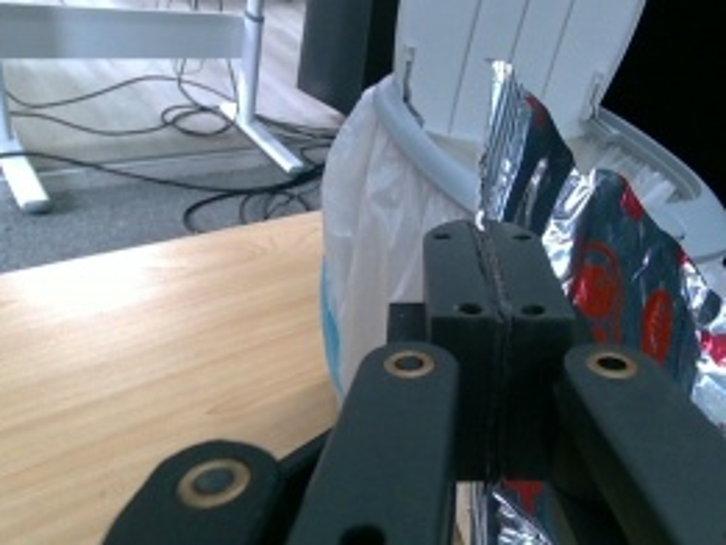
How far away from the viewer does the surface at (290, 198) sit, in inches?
About 75.9 in.
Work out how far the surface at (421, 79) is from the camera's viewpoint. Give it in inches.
About 13.9 in.
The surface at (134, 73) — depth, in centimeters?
About 242.4 cm.
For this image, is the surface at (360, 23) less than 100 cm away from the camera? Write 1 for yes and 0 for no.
0
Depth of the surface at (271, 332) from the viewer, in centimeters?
About 52.9 cm.
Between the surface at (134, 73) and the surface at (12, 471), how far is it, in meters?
About 2.304 m.
